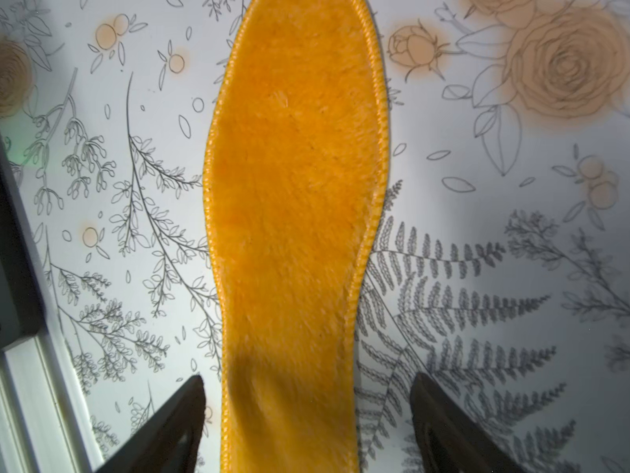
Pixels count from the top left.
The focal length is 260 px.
The picture puts pixel (453, 70) at a depth of 4.2 inches.
The segment joining pixel (226, 120) and pixel (194, 75) has a length of 1.2 inches.
Relative to the camera, pixel (519, 343) sits at a depth of 4.0 inches.
Measured in 3D, the distance from pixel (453, 70) to pixel (519, 343) is 4.0 inches.
Looking at pixel (464, 270) and pixel (178, 417), the camera sits closer to pixel (178, 417).
Between pixel (178, 417) and pixel (464, 270), the distance is 4.3 inches.
The z-distance from the camera to pixel (317, 130) is 4.2 inches.
